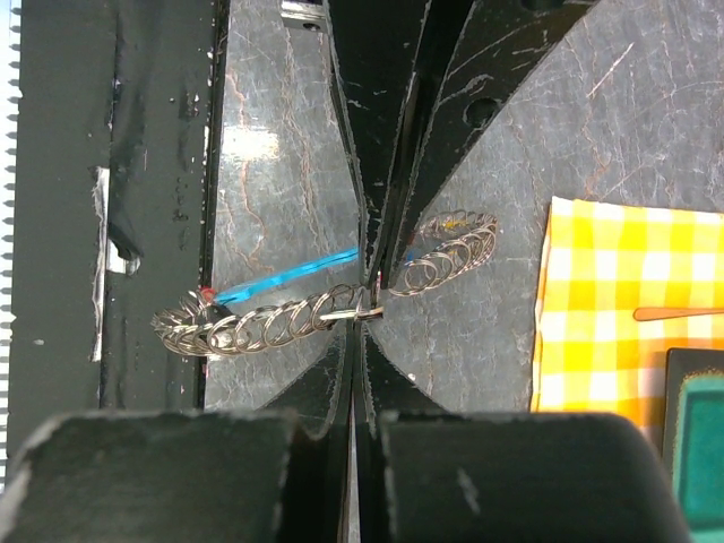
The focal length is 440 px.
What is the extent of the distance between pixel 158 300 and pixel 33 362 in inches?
3.30

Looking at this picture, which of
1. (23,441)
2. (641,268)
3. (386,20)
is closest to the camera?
(386,20)

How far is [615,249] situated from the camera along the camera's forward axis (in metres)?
0.367

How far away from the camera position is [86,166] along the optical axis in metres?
0.282

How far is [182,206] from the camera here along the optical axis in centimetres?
29.8

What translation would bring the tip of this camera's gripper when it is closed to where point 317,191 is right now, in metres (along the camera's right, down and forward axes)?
(-0.029, -0.079, 0.170)

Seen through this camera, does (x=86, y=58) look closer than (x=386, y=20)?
No

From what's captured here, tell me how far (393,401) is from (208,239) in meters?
0.249

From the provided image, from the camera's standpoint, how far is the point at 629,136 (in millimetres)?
376

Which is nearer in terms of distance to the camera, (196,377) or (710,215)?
(196,377)

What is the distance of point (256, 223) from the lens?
31.1cm

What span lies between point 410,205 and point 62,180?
0.255 meters

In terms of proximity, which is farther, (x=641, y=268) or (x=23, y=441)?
(x=641, y=268)

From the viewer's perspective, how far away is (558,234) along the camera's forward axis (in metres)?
0.351

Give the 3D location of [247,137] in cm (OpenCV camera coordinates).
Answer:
(-7.9, -9.4, 30.8)

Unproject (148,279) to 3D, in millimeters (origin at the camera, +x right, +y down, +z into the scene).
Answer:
(-141, 5, 294)

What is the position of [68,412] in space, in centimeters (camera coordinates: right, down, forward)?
(-18.8, 9.0, 28.3)

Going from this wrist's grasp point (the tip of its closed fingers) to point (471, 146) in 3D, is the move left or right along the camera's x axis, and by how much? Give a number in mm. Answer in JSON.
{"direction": "right", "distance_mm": 31}

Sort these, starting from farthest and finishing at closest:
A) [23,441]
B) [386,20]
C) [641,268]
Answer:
[641,268], [23,441], [386,20]

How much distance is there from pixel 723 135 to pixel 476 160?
24.7 cm

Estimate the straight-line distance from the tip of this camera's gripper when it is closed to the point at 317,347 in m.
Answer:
0.178

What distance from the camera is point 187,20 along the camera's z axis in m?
0.296

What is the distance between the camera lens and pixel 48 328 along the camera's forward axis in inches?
10.99

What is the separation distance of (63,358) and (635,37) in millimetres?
506

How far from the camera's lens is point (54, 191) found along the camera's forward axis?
0.279 metres

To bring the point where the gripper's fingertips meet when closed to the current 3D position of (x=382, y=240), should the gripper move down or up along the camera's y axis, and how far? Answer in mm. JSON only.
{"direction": "up", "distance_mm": 31}

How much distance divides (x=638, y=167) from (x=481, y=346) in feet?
0.689
